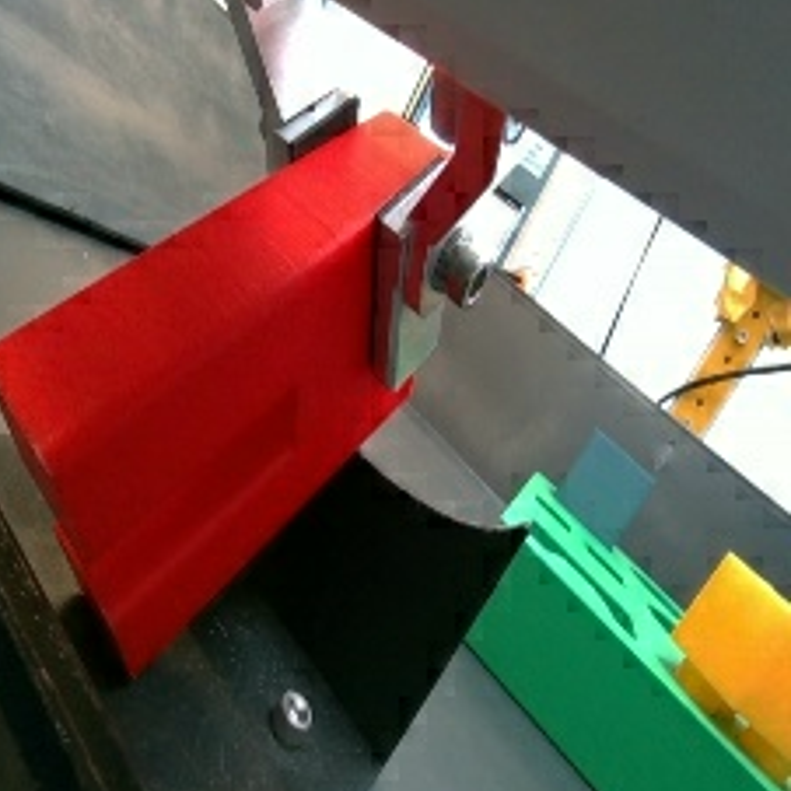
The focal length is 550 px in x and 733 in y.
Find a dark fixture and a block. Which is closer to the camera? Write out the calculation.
Dark fixture: pixel (344, 642), depth: about 16.5 cm
Block: pixel (204, 418), depth: about 10.1 cm
Comparison: 10.1 < 16.5
Answer: block
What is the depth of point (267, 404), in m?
0.114
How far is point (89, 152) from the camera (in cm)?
34.1
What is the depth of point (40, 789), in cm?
10.6
